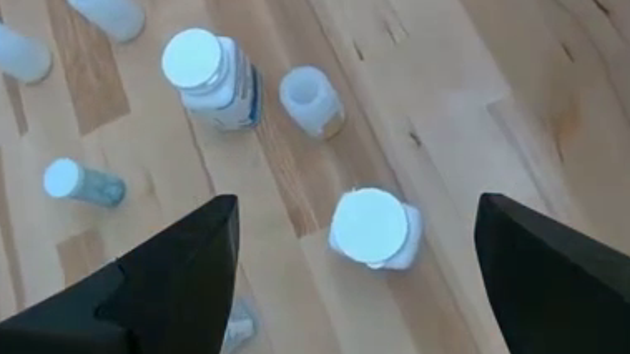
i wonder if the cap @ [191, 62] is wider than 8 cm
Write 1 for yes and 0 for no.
0
